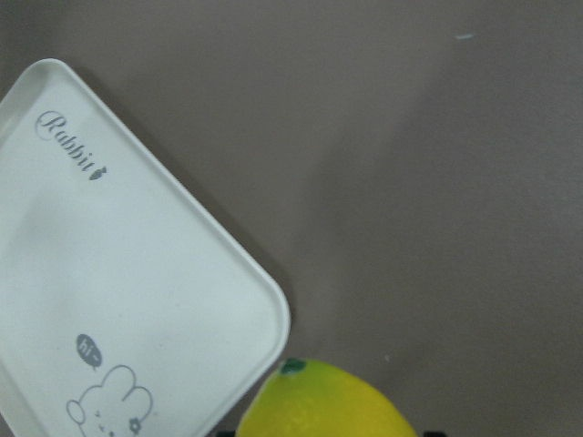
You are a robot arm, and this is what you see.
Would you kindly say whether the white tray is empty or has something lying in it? The visible part of the white tray is empty, with only printed designs on its surface.
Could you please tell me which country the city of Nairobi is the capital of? Kenya
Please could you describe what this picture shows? A white tray printed with the word "Rabbit" and a cartoon bunny lies on a grey-brown surface, with a rounded yellow-green object at the bottom edge.
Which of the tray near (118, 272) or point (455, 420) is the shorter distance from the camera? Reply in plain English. Going with point (455, 420).
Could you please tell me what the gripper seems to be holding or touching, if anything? It seems to be holding a yellow-green object that looks like a fruit, at the bottom edge of the view.
